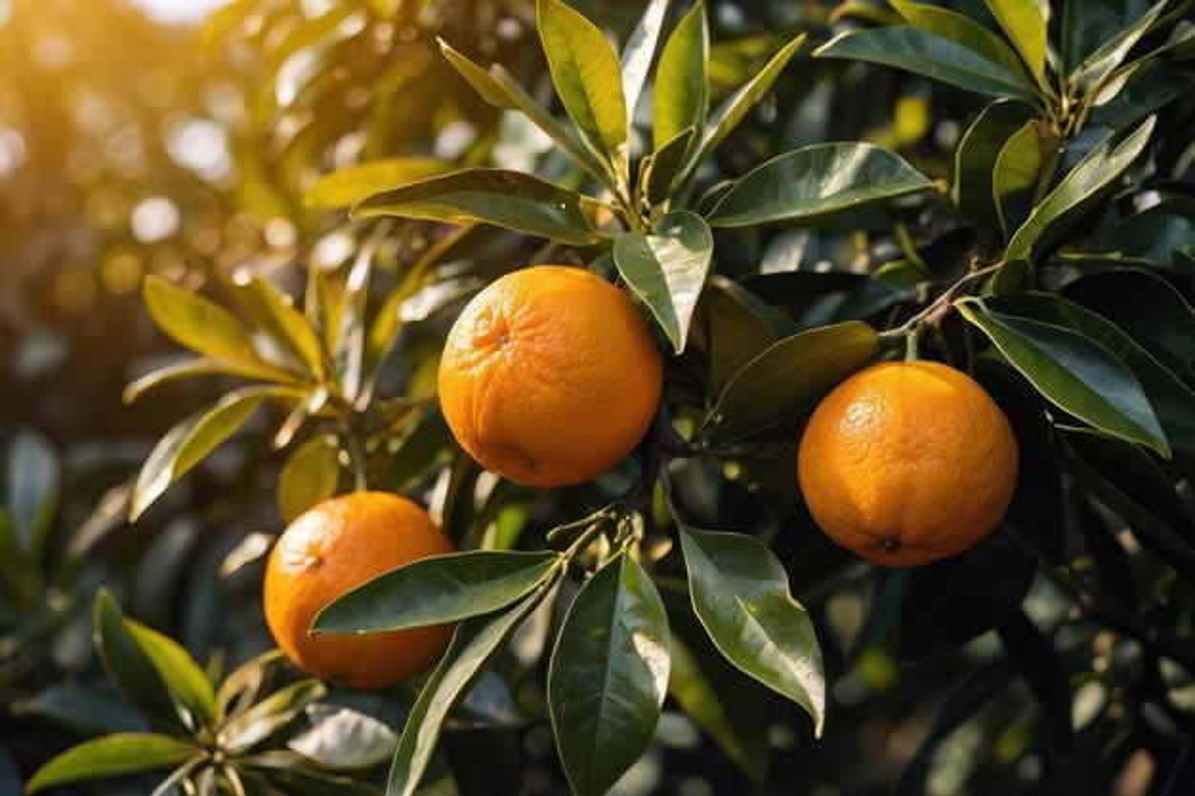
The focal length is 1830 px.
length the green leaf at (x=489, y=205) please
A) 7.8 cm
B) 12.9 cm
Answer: A)
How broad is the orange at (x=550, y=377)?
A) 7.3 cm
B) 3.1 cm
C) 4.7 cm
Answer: A)
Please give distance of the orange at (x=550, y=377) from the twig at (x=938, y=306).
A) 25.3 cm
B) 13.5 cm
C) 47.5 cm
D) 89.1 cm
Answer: B)
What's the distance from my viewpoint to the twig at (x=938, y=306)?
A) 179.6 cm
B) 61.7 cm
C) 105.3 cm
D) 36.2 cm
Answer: B)
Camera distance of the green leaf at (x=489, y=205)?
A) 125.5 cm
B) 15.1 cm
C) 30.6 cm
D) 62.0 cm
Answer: D)
